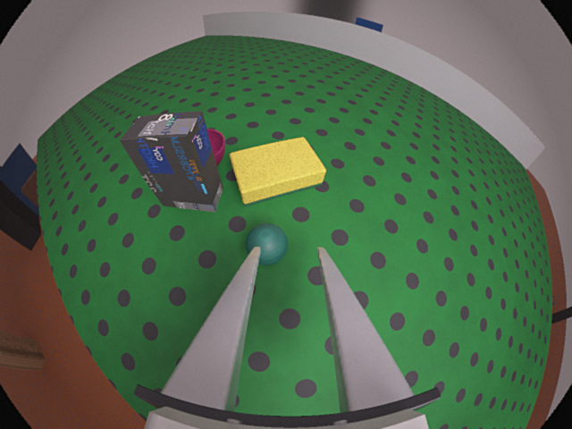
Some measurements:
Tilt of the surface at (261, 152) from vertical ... 90°
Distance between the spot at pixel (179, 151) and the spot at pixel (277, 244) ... 12.2 cm
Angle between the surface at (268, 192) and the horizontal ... 89°
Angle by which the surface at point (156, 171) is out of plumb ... 0°
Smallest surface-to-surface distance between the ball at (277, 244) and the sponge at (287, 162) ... 4.2 cm
